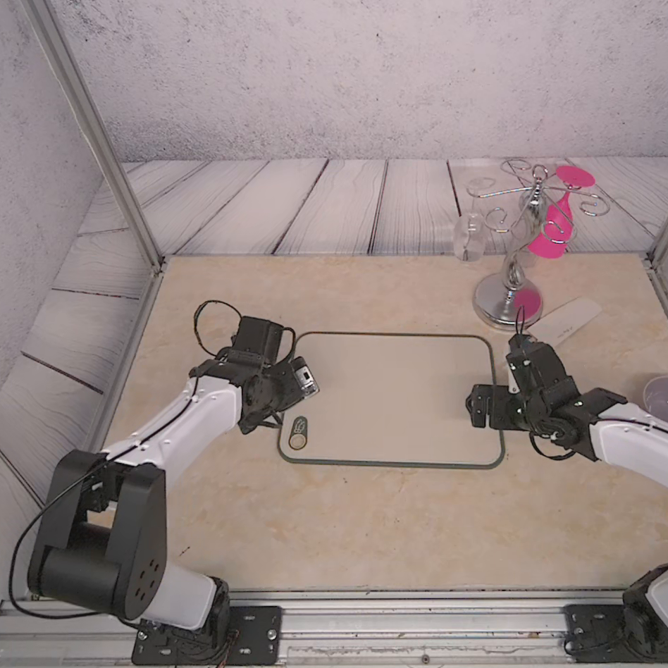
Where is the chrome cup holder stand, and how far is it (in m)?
(509, 301), 1.131 m
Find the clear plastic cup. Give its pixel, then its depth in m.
(468, 235), 1.087 m
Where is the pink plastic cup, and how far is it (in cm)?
(559, 222), 102.6 cm
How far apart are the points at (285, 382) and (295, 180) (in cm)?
47.2
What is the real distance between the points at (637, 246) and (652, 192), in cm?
15.6
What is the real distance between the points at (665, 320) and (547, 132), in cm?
47.1
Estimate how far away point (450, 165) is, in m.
1.095
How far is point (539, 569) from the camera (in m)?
0.806
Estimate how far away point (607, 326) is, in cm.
111.4
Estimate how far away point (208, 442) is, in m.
0.580
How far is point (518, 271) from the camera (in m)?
1.071
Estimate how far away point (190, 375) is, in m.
0.653
